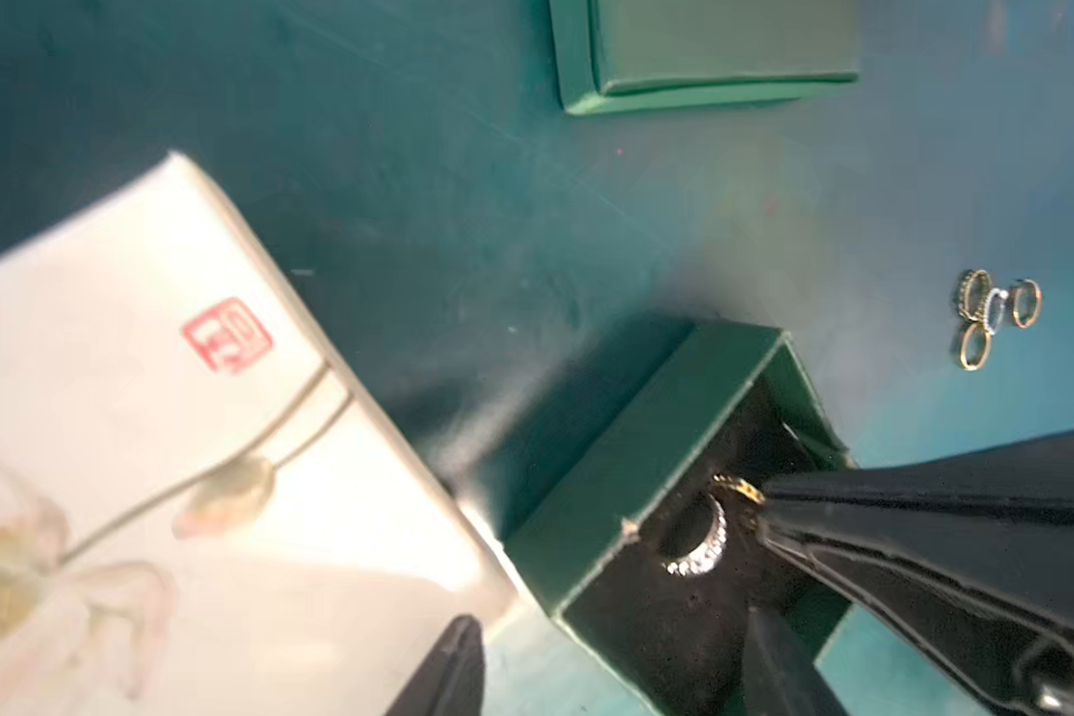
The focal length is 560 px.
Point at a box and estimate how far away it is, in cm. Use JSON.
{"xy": [588, 526], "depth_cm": 12.8}
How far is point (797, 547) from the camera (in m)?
0.142
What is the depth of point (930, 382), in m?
0.219
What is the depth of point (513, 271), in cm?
13.2
